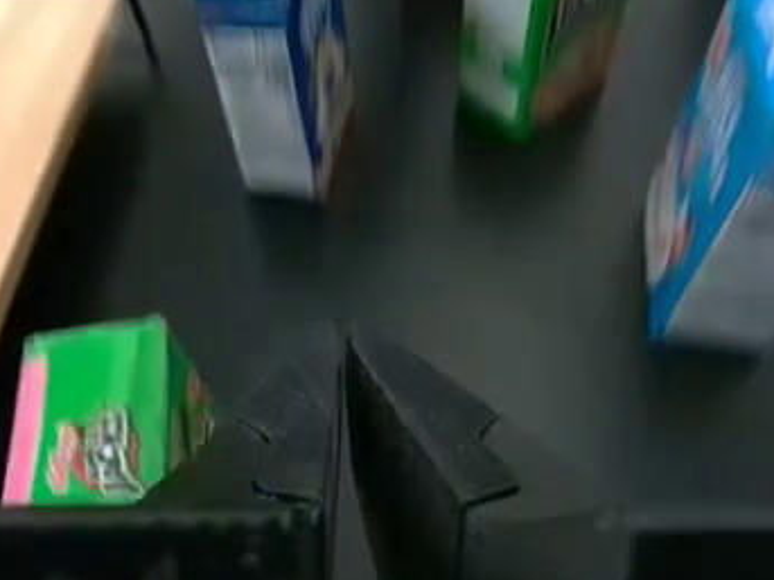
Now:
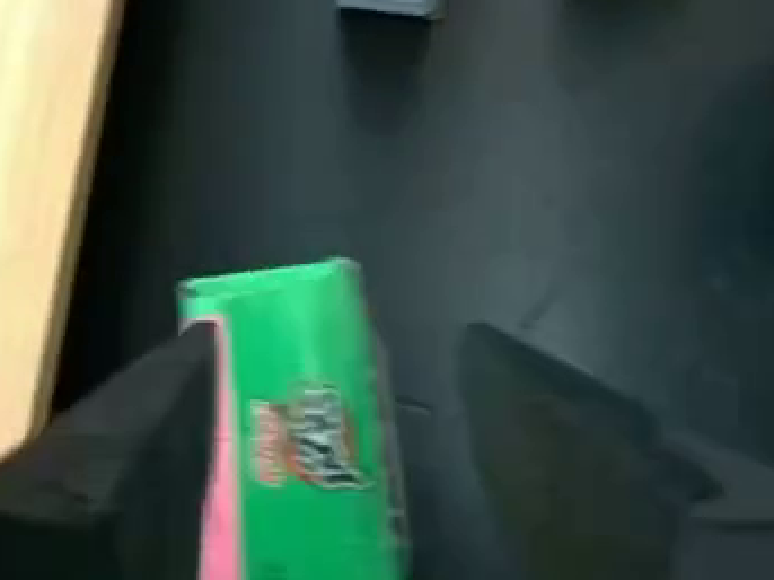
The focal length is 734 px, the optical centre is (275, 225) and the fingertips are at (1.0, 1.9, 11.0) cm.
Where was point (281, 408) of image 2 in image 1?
[82, 428]
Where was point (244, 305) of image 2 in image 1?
[67, 349]
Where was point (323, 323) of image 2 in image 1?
[135, 364]
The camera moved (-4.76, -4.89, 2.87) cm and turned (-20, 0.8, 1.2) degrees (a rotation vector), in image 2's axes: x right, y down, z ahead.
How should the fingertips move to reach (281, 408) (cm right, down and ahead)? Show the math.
Same point in image 1: (82, 428)
Lens distortion: small
With the camera's turn undone = (82, 428) rotated by (20, -0.8, -1.2) degrees = (79, 171)
Shift in y = 171 − 408 = -237 px
Pixels from centre = 171 − 225 = -54 px
Depth = (focal length × move down − pixels from centre × move ahead) / shift = (734 × (-4.89) − (-54) × 2.87) / (-237) = (-3589.26 − (-154.98)) / (-237) = -3434.28 / (-237) = 14.5 cm
Right of the camera = (x − centre x) × depth / focal length = (281 − 275) × 14.5 / 734 = 0.1 cm
Down from the camera = (y − centre y) × depth / focal length = (408 − 225) × 14.5 / 734 = 3.6 cm
Offset = (right, down, depth) − fingertips = (0.1, 3.6, 14.5) − (1.0, 1.9, 11.0) = (-0.9, 1.7, 3.5) cm
Between the fingers? no
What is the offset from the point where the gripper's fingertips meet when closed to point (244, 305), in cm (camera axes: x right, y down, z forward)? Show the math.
Same point in image 1: (67, 349)
Lens distortion: small
With the camera's turn undone = (67, 349) rotated by (20, -0.8, -1.2) degrees = (55, 95)
Shift in y = 95 − 305 = -210 px
Pixels from centre = 95 − 225 = -130 px
Depth = (focal length × move down − pixels from centre × move ahead) / shift = (734 × (-4.89) − (-130) × 2.87) / (-210) = (-3589.26 − (-373.1)) / (-210) = -3216.16 / (-210) = 15.3 cm
Right of the camera = (x − centre x) × depth / focal length = (244 − 275) × 15.3 / 734 = -0.6 cm
Down from the camera = (y − centre y) × depth / focal length = (305 − 225) × 15.3 / 734 = 1.7 cm
Offset = (right, down, depth) − fingertips = (-0.6, 1.7, 15.3) − (1.0, 1.9, 11.0) = (-1.6, -0.2, 4.3) cm
Between the fingers? no
